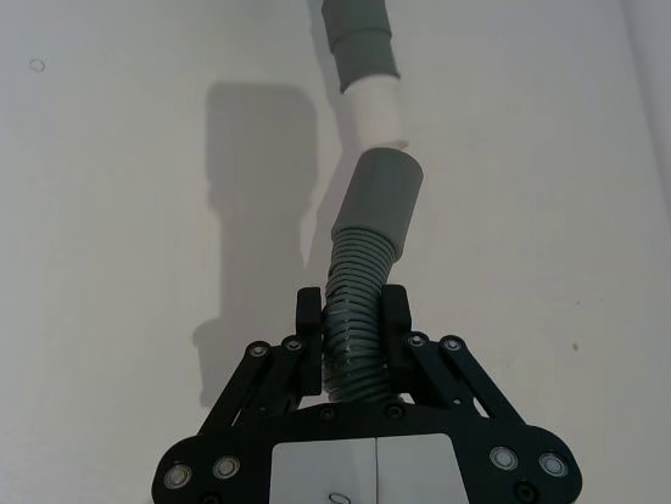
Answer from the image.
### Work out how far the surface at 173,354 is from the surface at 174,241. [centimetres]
I get 4.9 centimetres.

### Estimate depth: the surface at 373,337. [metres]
0.161 metres or so.

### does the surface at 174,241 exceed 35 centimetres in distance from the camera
No

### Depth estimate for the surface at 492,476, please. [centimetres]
10.2 centimetres.

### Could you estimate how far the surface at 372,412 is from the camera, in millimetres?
118 millimetres.

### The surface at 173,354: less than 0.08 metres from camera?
No

